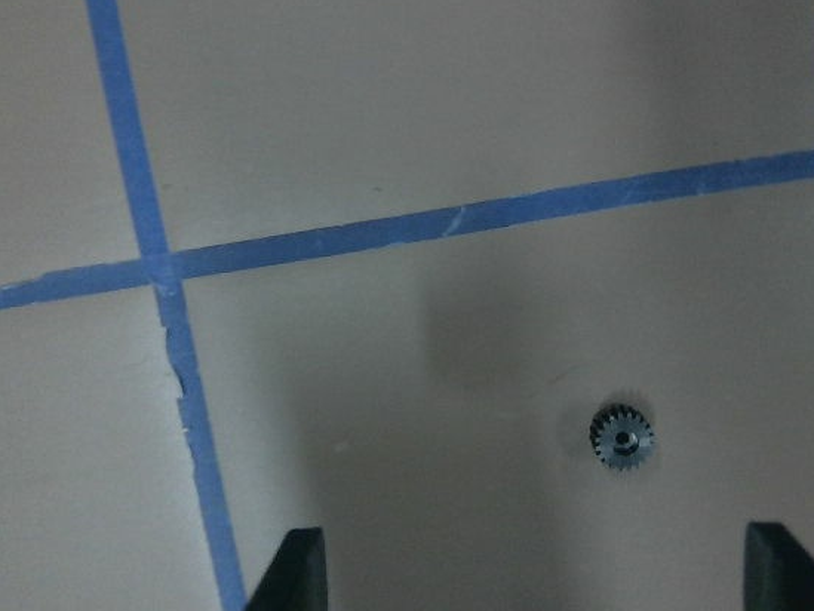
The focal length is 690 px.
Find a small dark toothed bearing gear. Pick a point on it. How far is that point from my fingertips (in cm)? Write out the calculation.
Where the fingertips would meet: pixel (530, 540), depth ~ 16.0 cm
Small dark toothed bearing gear: pixel (623, 435), depth ~ 24.8 cm
Ahead = object depth - fingertip depth = 24.8 - 16.0 = 8.8 cm
Right of the fingertips ~ 4.0 cm
Down from the fingertips ~ -0.6 cm
Distance = sqrt(ahead**2 + right**2 + down**2) = sqrt(8.8**2 + 4.0**2 + (-0.6)**2) = 9.7 cm
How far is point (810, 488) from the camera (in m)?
0.258
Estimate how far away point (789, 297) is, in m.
0.247
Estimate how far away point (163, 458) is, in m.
0.250
